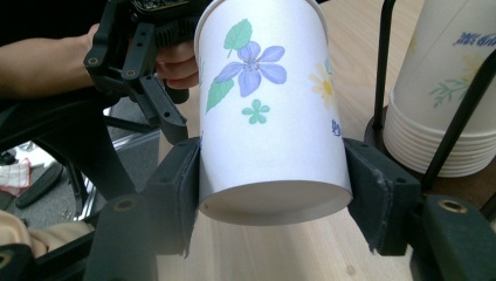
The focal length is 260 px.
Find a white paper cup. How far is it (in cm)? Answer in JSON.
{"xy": [274, 179], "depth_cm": 6.8}
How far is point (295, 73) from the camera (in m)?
0.080
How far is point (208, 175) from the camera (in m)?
0.078
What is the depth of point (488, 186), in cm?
17.2
